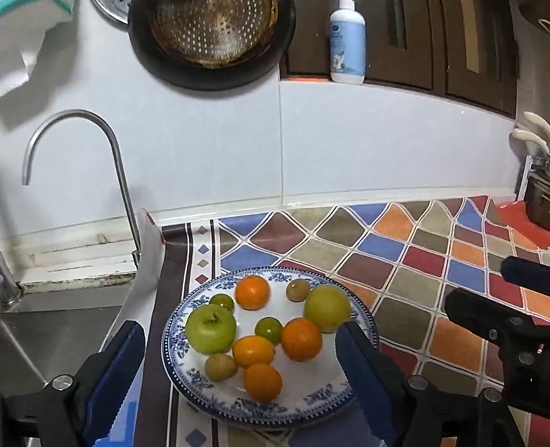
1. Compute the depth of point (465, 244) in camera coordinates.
0.460 metres
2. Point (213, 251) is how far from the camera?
0.437 metres
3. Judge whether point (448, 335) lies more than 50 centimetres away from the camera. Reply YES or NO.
NO
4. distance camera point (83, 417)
0.051 metres
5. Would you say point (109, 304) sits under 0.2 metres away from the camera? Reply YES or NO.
NO
